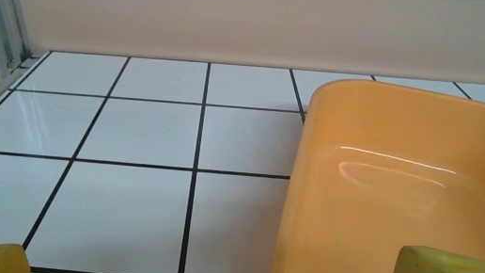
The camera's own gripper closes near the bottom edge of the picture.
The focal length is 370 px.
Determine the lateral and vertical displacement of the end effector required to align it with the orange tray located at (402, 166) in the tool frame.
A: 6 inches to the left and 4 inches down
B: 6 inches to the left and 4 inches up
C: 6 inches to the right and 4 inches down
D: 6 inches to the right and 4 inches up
C
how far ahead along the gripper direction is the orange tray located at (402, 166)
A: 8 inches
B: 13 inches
A
